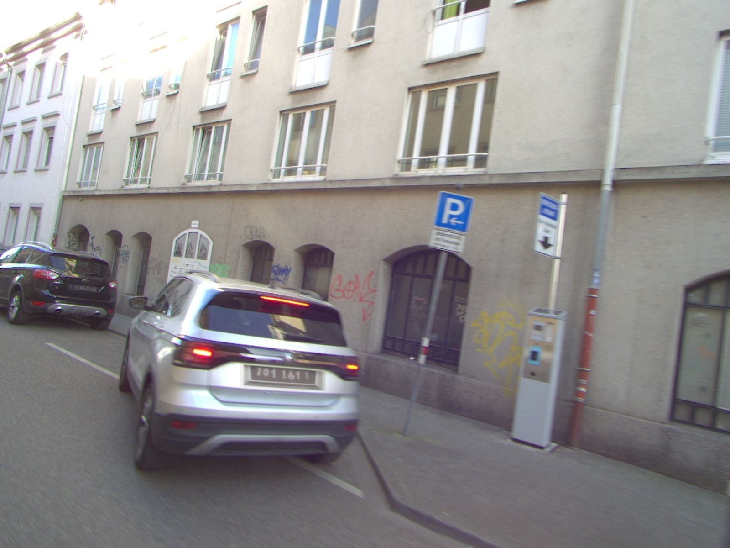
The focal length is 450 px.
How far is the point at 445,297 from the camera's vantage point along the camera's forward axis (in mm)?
7588

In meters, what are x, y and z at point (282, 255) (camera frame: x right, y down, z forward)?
(-1.73, -0.38, 9.51)

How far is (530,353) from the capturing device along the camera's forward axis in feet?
18.6

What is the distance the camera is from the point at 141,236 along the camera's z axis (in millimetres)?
13525

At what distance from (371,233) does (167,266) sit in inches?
260

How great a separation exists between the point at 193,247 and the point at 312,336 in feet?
29.2

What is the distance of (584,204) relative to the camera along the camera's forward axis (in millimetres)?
6111

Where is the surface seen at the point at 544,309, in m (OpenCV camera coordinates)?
(2.51, 0.48, 6.21)

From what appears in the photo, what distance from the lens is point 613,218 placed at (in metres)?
5.88

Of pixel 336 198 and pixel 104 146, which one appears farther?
pixel 104 146

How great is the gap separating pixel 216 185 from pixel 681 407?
10.1 meters

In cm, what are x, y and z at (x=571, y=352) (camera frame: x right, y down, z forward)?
(278, 101, 596)

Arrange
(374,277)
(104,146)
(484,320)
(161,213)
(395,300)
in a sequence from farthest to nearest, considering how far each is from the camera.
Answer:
(104,146) > (161,213) > (395,300) > (374,277) > (484,320)

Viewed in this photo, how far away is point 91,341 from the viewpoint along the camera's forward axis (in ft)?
29.0

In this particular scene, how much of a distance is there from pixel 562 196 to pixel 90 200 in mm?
15154

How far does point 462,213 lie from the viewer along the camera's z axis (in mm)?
5318

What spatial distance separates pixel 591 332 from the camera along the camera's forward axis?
576 cm

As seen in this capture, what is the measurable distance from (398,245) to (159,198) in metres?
8.19

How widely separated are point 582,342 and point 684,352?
3.72 feet

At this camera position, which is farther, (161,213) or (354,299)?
(161,213)

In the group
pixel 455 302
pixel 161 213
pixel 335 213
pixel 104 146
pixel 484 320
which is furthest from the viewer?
pixel 104 146

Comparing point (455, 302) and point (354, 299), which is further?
point (354, 299)

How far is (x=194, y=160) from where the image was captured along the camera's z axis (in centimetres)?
1224
